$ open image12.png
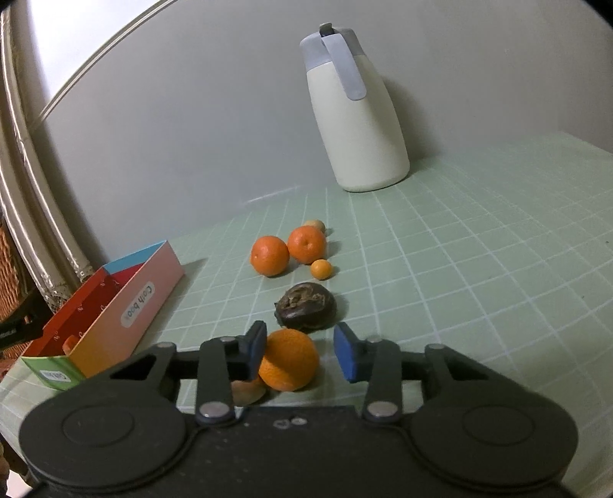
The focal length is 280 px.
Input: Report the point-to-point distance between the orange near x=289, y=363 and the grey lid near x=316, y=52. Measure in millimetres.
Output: around 419 millimetres
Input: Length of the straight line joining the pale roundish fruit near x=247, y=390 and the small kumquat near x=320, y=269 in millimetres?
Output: around 139 millimetres
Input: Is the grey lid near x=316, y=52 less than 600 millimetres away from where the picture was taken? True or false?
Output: true
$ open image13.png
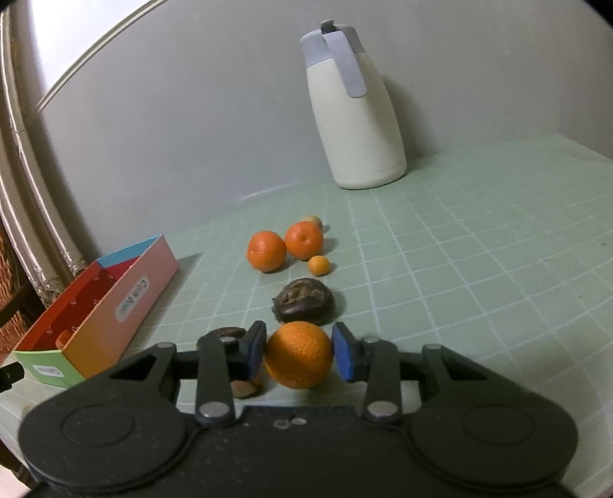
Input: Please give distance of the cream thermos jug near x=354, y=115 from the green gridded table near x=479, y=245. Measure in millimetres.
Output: around 262 millimetres
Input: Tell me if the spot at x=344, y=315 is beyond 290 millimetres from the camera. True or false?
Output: false
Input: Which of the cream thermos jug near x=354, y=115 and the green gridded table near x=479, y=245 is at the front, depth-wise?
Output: the green gridded table
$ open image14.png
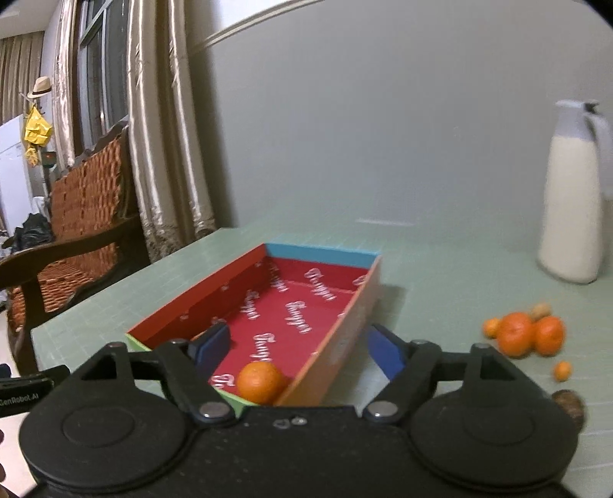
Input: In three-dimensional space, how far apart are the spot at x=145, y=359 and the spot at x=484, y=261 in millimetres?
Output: around 484 millimetres
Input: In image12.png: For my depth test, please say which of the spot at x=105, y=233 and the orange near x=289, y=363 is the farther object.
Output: the spot at x=105, y=233
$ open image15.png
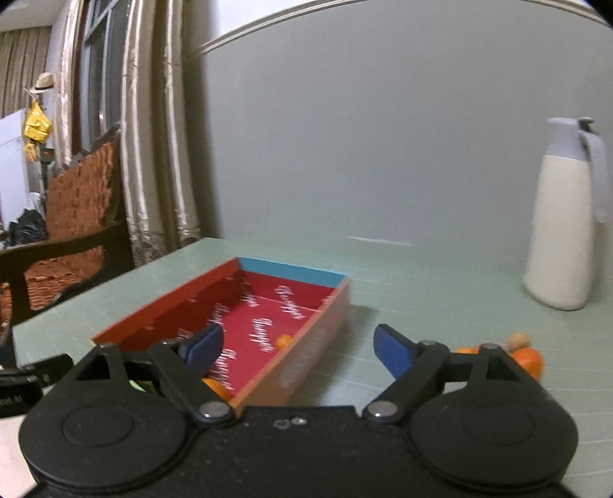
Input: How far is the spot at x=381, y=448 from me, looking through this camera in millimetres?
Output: around 45 millimetres
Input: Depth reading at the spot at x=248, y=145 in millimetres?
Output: around 651 millimetres
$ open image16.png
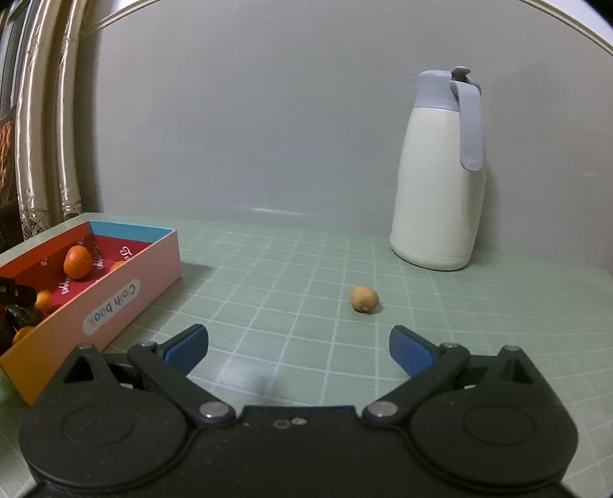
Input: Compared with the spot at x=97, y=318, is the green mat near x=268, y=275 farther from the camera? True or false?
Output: true
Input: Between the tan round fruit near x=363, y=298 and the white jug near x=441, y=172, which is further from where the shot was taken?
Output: the white jug
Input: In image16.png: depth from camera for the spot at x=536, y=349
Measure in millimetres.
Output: around 205 millimetres
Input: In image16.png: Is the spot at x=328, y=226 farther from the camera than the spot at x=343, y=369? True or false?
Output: true
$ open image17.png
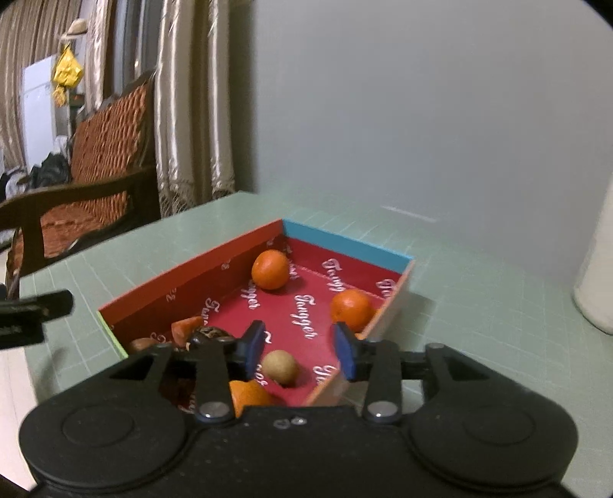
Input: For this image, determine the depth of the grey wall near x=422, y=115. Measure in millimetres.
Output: around 418 millimetres
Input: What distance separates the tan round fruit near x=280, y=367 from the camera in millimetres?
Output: around 198 millimetres
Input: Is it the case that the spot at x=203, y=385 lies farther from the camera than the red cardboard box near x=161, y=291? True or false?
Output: false
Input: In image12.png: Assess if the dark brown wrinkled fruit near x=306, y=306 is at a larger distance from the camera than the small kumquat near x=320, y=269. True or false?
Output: false
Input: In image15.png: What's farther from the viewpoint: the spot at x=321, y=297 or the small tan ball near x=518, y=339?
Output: the spot at x=321, y=297
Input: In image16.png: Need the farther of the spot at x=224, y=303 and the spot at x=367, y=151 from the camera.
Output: the spot at x=367, y=151
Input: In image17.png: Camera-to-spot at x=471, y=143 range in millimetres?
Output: around 381 millimetres
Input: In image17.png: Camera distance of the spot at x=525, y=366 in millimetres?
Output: around 204 millimetres
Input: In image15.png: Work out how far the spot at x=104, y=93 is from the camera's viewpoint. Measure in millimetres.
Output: around 1115 millimetres
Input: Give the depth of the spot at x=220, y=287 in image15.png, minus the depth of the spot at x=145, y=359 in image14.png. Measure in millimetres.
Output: 298 millimetres
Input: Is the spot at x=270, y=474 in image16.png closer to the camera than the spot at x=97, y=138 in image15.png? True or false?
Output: true
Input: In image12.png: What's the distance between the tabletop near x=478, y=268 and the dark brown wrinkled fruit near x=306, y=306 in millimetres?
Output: around 145 millimetres
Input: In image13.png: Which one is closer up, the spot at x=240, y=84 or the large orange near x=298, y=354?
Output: the large orange near x=298, y=354
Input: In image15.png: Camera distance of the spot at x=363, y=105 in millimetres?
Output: around 480 millimetres
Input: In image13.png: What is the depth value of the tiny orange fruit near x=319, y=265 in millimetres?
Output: around 265 millimetres
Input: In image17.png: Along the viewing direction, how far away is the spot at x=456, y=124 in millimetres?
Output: around 385 millimetres
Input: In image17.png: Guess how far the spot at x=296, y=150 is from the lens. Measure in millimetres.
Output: around 615 millimetres
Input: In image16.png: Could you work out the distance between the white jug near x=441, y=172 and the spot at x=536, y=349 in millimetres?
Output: around 235 millimetres
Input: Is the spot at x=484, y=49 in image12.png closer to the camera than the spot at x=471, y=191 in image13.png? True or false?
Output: false
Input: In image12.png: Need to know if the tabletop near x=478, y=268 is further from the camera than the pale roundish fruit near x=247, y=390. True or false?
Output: true
